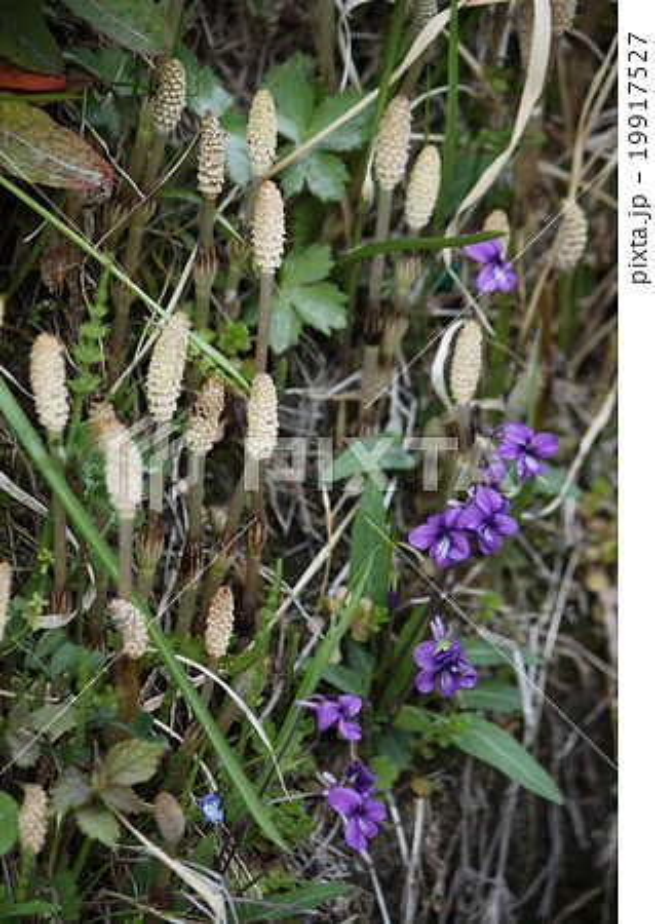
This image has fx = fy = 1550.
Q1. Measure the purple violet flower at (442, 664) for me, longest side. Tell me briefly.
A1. About 0.8 inches.

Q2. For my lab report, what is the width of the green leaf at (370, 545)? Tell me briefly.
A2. 0.4 inches or so.

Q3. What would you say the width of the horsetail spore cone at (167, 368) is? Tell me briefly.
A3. Looks like 0.4 inches.

